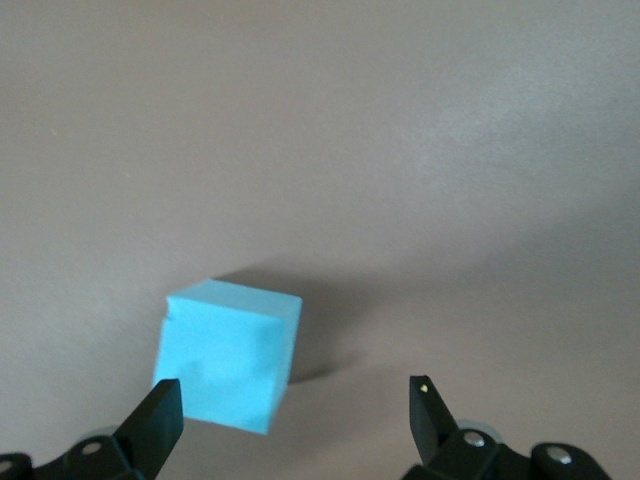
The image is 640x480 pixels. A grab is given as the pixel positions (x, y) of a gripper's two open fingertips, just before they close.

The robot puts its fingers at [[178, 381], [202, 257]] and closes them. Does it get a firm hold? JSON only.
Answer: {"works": true}

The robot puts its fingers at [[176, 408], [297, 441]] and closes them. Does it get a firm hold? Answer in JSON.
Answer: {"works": false, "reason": "slips"}

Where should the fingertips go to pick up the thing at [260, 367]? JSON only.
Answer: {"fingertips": [[277, 423], [288, 283]]}

